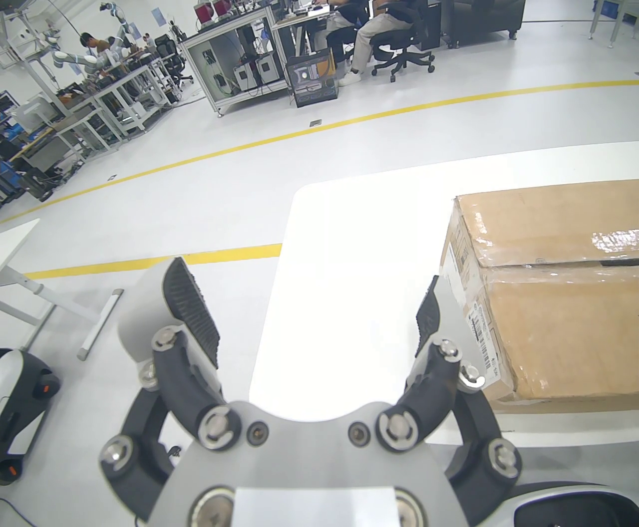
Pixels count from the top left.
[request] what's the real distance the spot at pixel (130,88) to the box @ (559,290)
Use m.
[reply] 5.83
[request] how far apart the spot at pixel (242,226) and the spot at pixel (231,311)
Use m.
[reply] 0.65
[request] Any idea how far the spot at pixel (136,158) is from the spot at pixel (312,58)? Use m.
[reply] 2.68
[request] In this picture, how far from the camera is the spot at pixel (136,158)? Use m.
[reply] 3.20
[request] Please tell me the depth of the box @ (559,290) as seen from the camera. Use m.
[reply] 0.21
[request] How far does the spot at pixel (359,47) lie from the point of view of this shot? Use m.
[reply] 2.35
